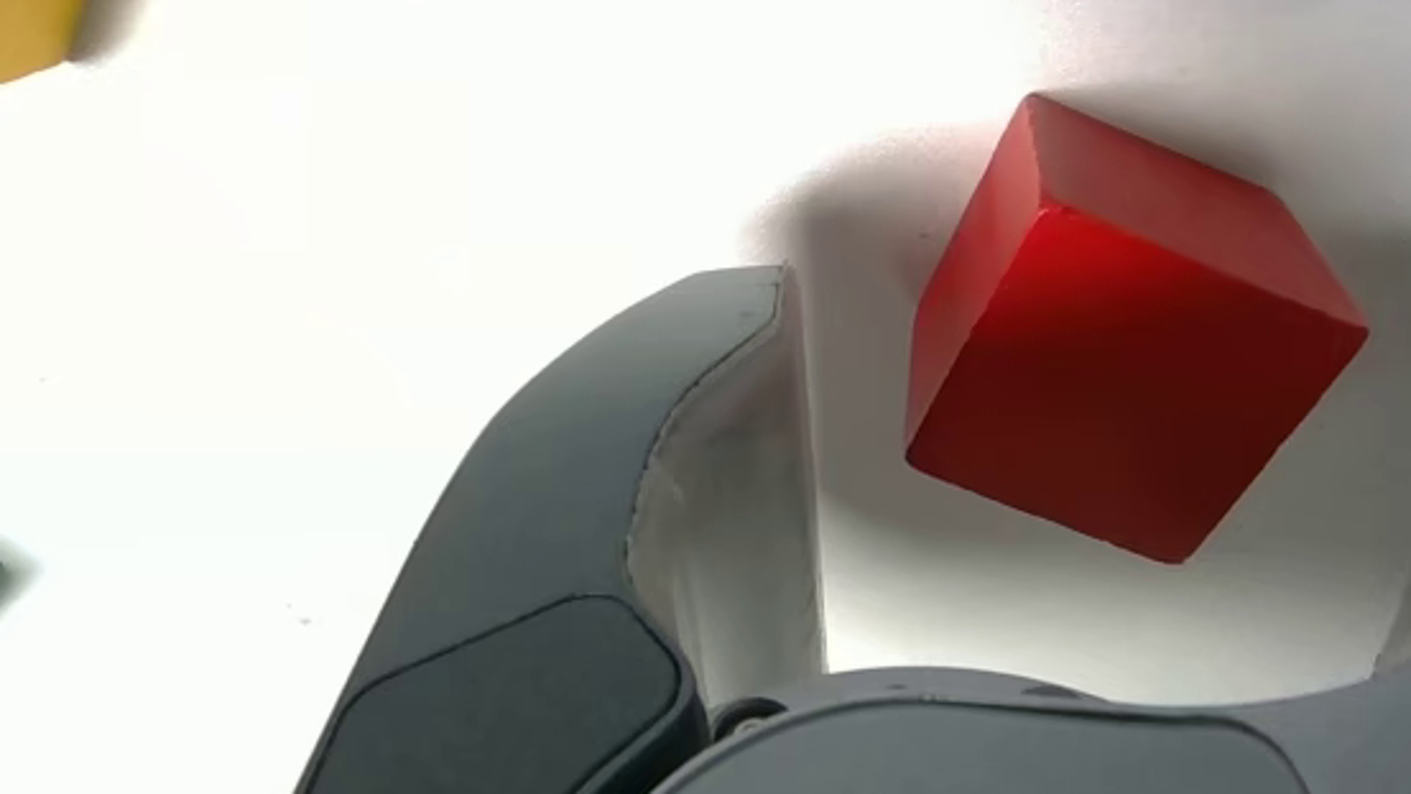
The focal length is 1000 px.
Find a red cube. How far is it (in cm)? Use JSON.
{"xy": [1129, 328], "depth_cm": 11.3}
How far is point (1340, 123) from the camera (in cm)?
13.5
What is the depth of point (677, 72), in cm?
14.7
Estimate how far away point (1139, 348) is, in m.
0.114
